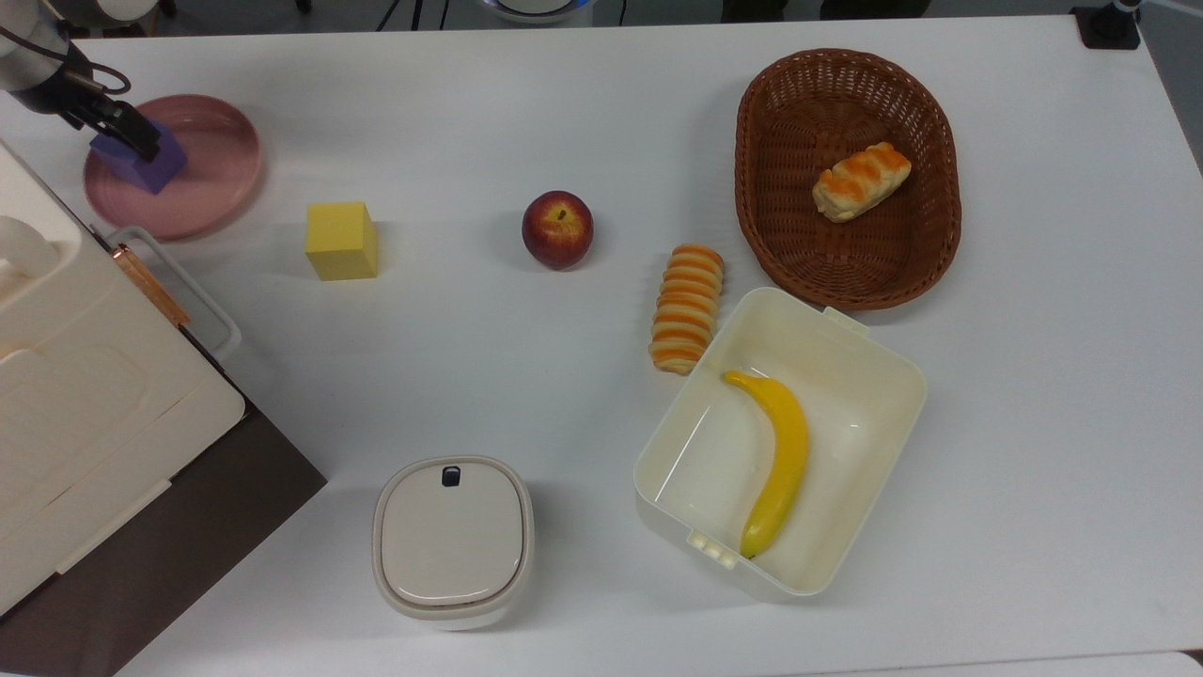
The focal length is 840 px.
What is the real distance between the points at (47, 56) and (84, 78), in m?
0.059
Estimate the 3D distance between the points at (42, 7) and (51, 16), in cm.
1.3
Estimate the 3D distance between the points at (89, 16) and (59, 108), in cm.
17.9
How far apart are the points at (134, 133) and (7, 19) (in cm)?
16.4
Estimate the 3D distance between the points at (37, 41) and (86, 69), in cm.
8.0
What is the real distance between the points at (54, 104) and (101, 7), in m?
0.188
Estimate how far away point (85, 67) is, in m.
0.801
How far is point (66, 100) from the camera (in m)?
0.793
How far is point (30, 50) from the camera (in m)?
0.721
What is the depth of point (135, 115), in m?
0.837
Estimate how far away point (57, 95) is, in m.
0.782
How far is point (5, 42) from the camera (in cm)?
69.9
